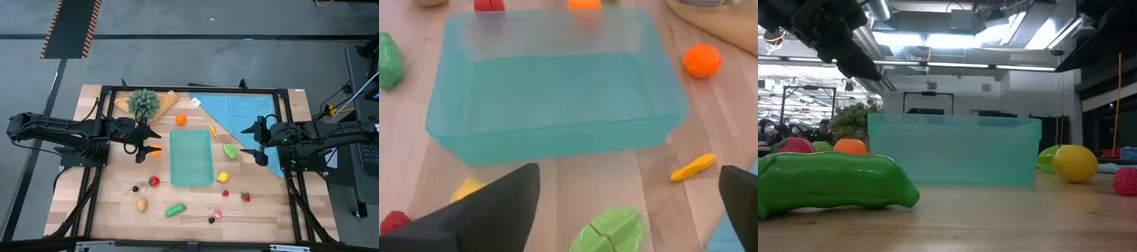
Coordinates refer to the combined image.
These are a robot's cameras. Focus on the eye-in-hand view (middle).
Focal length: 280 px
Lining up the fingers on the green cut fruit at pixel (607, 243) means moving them 10 millimetres to the left and 112 millimetres down.
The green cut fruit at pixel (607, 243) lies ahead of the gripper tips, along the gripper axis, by 90 millimetres.
